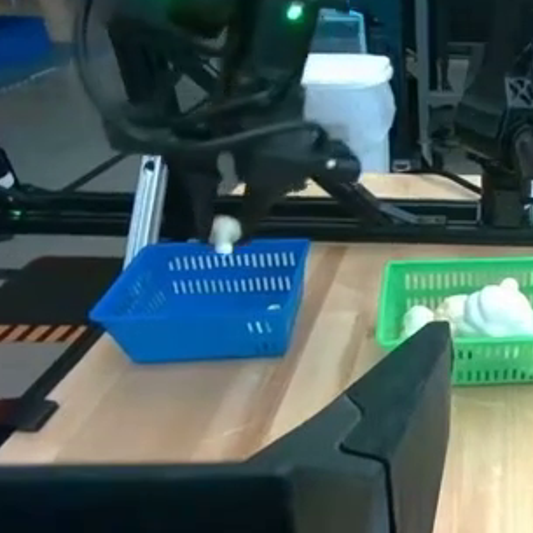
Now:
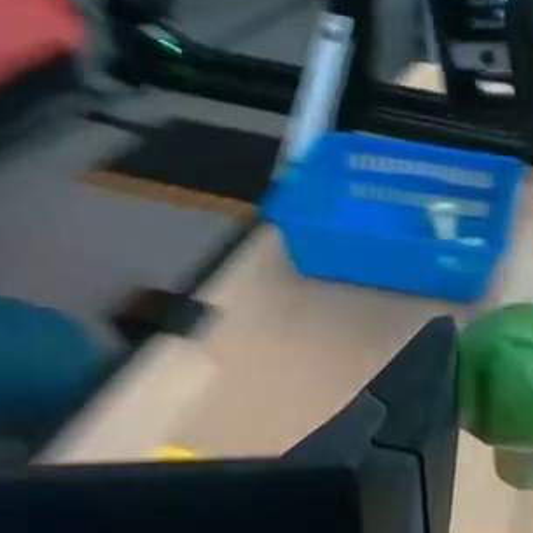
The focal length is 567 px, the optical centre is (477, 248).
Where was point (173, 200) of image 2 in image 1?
[47, 341]
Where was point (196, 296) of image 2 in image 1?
[34, 397]
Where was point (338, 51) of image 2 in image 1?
[154, 177]
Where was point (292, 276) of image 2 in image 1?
[126, 367]
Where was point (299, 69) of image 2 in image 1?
[134, 196]
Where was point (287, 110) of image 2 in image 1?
[127, 233]
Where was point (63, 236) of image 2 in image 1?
out of view
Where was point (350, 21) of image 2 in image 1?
[157, 153]
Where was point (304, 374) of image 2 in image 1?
[135, 437]
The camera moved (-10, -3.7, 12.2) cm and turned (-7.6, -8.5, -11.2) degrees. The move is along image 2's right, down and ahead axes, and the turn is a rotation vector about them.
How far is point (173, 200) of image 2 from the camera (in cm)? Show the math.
Same point in image 1: (47, 341)
Lens distortion: too large to triangulate
Depth by eye ≈ 178.1 cm
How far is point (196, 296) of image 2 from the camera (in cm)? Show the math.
Same point in image 1: (34, 397)
Lens distortion: too large to triangulate
Depth by eye ≈ 36.2 cm
